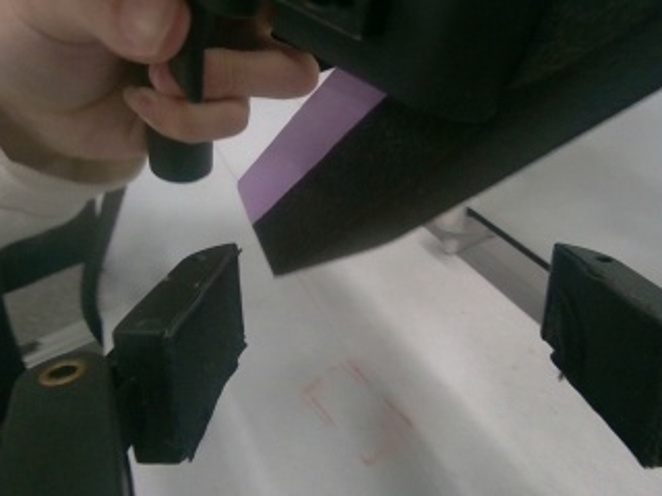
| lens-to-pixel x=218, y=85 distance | 13.2 cm |
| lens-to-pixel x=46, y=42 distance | 12.2 cm |
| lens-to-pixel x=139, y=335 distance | 6.7 cm |
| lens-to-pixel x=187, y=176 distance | 16.3 cm |
